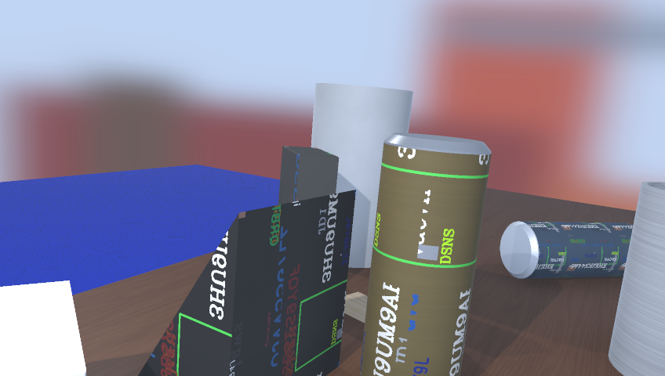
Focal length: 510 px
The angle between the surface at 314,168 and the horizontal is 90 degrees.
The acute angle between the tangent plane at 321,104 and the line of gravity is 0 degrees.
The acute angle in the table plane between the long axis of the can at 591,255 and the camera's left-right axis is 17 degrees.
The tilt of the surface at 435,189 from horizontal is 90 degrees.
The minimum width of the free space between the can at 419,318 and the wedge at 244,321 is 1.3 cm.
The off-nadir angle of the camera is 80 degrees.
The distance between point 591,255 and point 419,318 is 29.7 cm.
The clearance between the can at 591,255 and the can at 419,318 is 19.6 cm.
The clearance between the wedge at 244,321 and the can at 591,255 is 23.9 cm.
